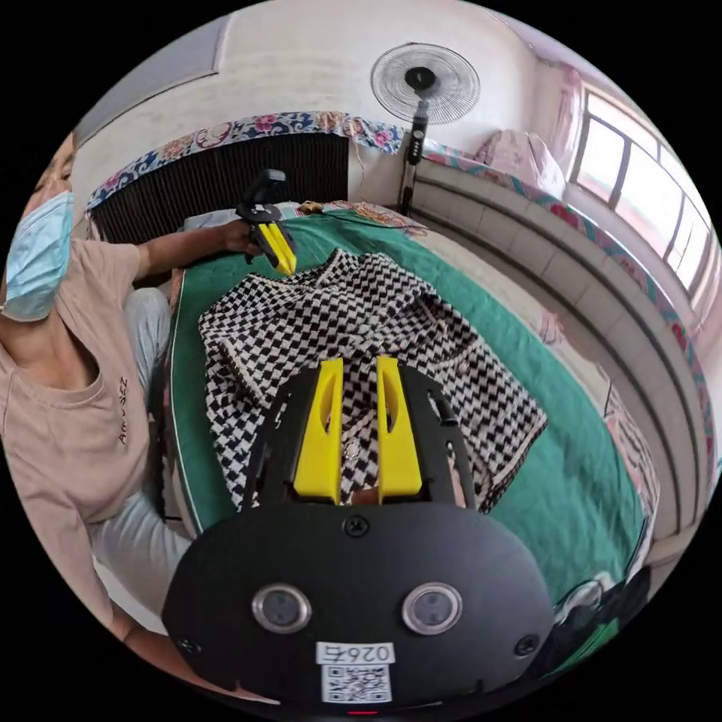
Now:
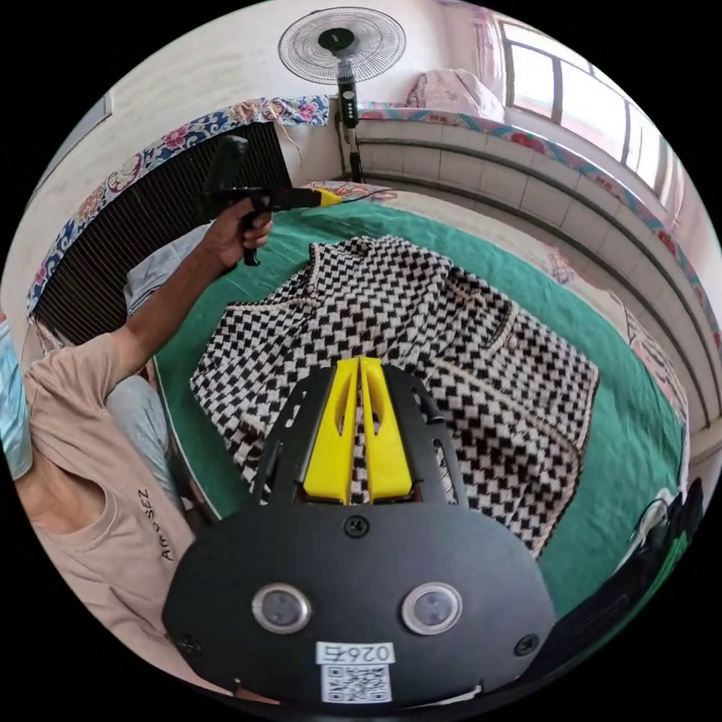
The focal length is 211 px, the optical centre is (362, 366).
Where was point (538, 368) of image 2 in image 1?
[480, 395]
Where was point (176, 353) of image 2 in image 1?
[201, 295]
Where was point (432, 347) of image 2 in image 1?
[383, 345]
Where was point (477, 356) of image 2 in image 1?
[423, 365]
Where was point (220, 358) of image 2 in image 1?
[229, 308]
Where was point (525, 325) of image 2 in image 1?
[481, 357]
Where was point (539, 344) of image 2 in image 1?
[488, 377]
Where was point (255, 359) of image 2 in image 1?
[254, 315]
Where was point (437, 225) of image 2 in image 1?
[445, 266]
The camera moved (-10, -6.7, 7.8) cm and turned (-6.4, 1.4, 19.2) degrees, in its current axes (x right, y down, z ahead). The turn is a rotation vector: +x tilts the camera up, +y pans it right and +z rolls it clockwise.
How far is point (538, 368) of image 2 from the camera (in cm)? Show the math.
In image 1: (480, 395)
Lens distortion: too large to triangulate
Depth ~ 31.4 cm
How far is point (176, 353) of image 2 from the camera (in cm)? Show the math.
In image 1: (201, 295)
Lens distortion: too large to triangulate
Depth ~ 44.2 cm
